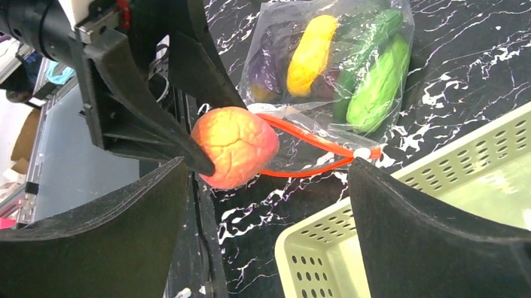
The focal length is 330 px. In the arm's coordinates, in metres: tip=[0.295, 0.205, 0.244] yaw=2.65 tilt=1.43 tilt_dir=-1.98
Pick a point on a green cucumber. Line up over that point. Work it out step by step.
Green cucumber: pixel (377, 80)
Where the gripper would land: (393, 240)
Gap right in the picture ~ 0.026 m, after correcting for the viewing angle (in raw pixels, the point is left of the landing spot)
Gap up in the picture ~ 0.153 m
Picture right, in the arm's axes = (cos(yaw), sin(yaw)) = (cos(2.65), sin(2.65)) = (-0.882, 0.472)
Picture up, in the arm's axes = (-sin(yaw), cos(yaw)) = (-0.472, -0.882)
Move = gap right * picture right + gap up * picture up = 0.026 * (-0.882, 0.472) + 0.153 * (-0.472, -0.882) = (-0.095, -0.123) m
Target = tip + move = (0.295, 0.205) + (-0.095, -0.123) = (0.200, 0.082) m
Distance to move = sqrt((-0.095)**2 + (-0.123)**2) = 0.155 m
Already lined up (within 0.02 m)? 0.155 >= 0.02, so no
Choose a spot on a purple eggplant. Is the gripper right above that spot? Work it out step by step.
Purple eggplant: pixel (268, 72)
Where the gripper would land: (393, 240)
Gap right in the picture ~ -0.108 m
Gap up in the picture ~ 0.219 m
Picture right, in the arm's axes = (cos(yaw), sin(yaw)) = (cos(2.65), sin(2.65)) = (-0.882, 0.472)
Picture up, in the arm's axes = (-sin(yaw), cos(yaw)) = (-0.472, -0.882)
Move = gap right * picture right + gap up * picture up = -0.108 * (-0.882, 0.472) + 0.219 * (-0.472, -0.882) = (-0.008, -0.244) m
Target = tip + move = (0.295, 0.205) + (-0.008, -0.244) = (0.287, -0.039) m
Distance to move = sqrt((-0.008)**2 + (-0.244)**2) = 0.244 m
Lined up (within 0.02 m)? 0.244 >= 0.02, so no
